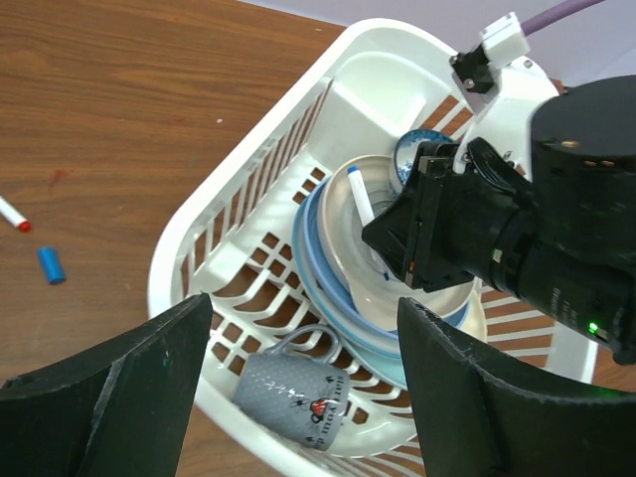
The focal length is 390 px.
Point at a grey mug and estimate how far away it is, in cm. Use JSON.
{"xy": [289, 398], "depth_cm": 30.5}
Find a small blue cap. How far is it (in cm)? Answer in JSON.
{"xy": [50, 264], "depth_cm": 32.7}
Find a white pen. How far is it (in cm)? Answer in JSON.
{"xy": [12, 213], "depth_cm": 33.0}
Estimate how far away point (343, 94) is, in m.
0.395
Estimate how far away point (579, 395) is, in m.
0.061
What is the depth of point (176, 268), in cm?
22.7
